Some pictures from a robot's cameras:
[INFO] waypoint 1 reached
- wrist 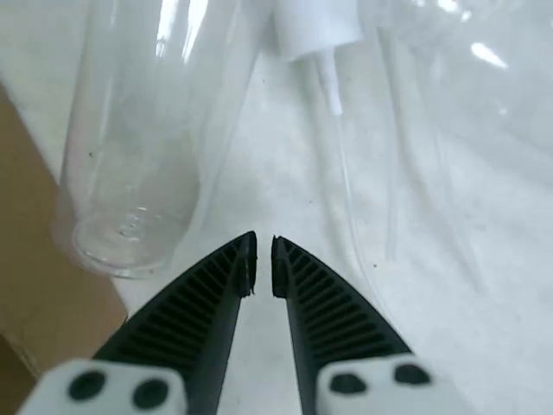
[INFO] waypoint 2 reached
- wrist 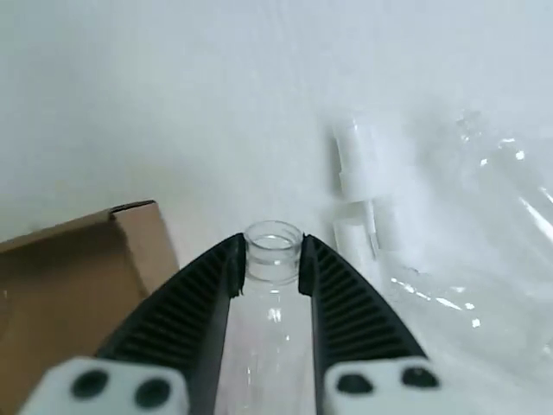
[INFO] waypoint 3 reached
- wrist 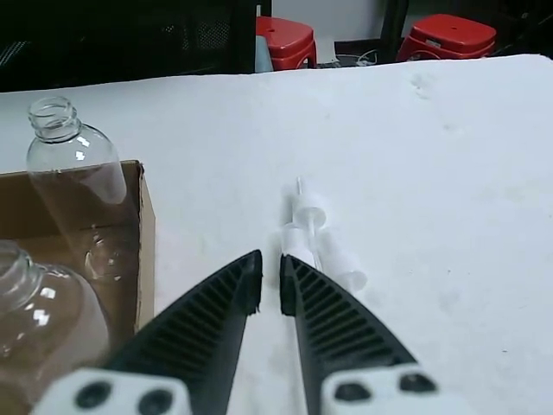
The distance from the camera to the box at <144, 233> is 9.3 in.
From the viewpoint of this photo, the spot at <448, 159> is 14.3 in away.
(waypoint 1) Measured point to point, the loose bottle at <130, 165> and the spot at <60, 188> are 1.1 in apart.
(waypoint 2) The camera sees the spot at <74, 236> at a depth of 8.9 in.
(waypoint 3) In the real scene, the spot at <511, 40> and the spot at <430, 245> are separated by 94.7 in, point to point.
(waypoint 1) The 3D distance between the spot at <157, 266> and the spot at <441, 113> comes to 4.8 in.
